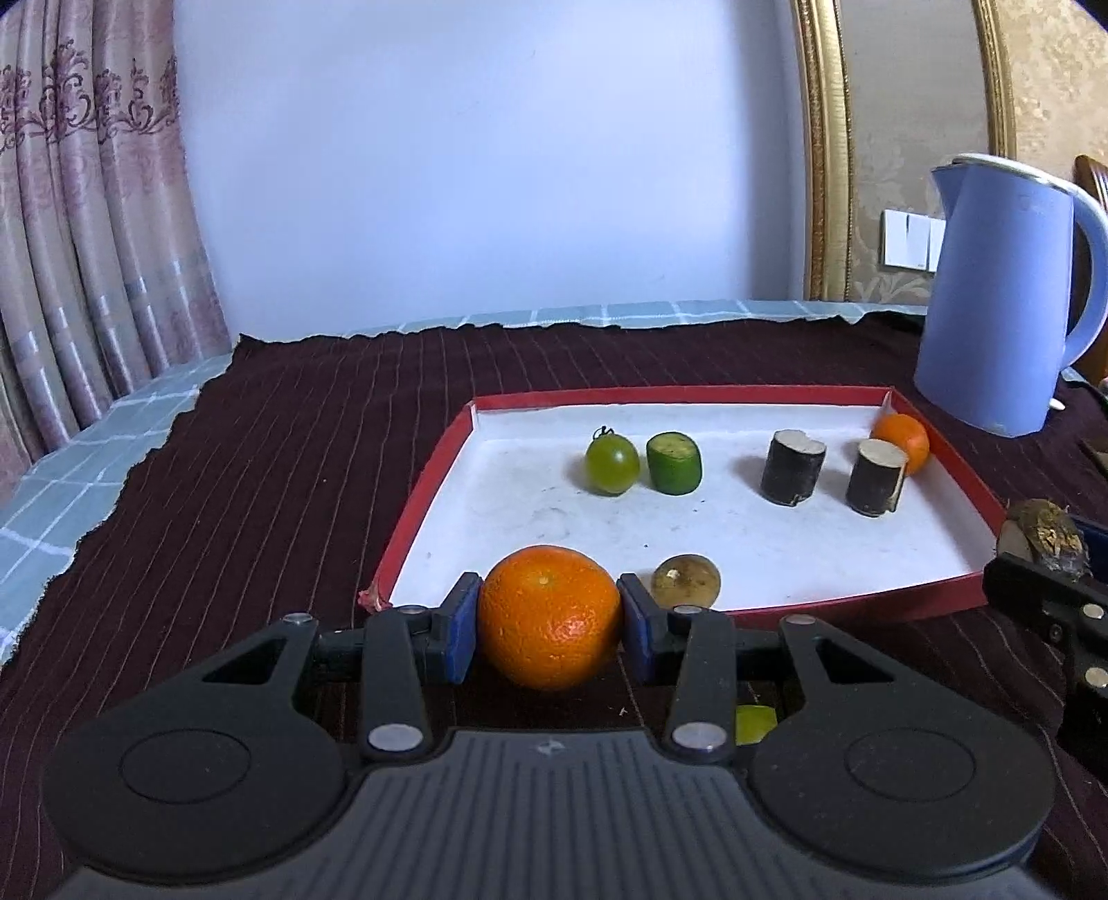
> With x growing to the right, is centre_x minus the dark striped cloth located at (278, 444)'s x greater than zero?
Yes.
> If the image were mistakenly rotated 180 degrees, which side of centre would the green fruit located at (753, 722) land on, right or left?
Left.
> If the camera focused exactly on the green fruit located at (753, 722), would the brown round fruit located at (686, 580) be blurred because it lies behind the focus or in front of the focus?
Behind the focus.
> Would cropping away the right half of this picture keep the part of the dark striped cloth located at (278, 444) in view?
Yes.
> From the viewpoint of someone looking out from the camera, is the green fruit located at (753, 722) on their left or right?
Right.
